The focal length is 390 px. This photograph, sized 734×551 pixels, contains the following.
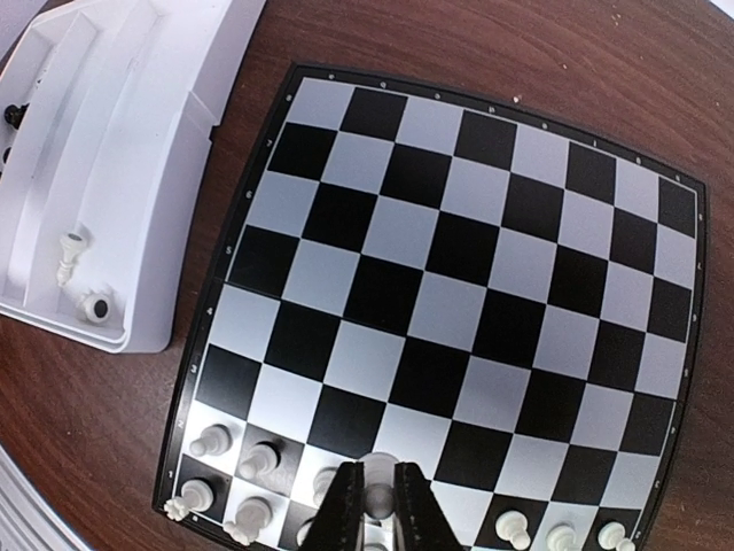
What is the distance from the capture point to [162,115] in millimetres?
230

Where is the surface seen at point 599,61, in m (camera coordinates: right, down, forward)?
(0.165, -0.153, 0.222)

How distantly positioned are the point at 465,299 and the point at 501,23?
204mm

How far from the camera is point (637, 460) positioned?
6.24 inches

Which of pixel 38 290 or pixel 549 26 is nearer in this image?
pixel 38 290

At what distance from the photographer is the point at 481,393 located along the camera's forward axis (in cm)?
17.2

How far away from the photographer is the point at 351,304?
0.605 feet

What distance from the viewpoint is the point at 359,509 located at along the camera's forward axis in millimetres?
73

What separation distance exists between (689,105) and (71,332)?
44.2 centimetres

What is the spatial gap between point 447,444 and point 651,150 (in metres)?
0.226

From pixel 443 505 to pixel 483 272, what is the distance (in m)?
0.115

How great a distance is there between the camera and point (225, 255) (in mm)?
194

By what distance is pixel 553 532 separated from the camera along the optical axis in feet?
0.506

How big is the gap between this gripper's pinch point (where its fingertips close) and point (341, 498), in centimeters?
2.2

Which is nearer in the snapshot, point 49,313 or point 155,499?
point 155,499

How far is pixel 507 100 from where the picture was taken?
218mm

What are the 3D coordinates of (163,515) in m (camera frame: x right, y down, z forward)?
(-0.122, 0.142, 0.173)

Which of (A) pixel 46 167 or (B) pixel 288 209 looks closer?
(B) pixel 288 209

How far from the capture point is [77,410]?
7.84 inches

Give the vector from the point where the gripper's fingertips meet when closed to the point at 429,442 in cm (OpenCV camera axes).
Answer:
(2.5, 2.5, 7.7)

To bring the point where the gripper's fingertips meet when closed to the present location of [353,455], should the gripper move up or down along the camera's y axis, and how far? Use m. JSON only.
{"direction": "down", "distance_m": 0.032}

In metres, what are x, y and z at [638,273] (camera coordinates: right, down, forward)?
(0.143, 0.001, 0.177)

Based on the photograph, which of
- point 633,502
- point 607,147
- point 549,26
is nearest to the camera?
point 633,502

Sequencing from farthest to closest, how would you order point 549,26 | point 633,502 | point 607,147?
1. point 549,26
2. point 607,147
3. point 633,502

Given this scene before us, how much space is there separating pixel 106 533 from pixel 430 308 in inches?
10.50

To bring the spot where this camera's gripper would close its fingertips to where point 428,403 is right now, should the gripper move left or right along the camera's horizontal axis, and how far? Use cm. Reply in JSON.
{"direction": "right", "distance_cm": 2.4}

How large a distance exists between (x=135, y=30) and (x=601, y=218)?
0.363 meters
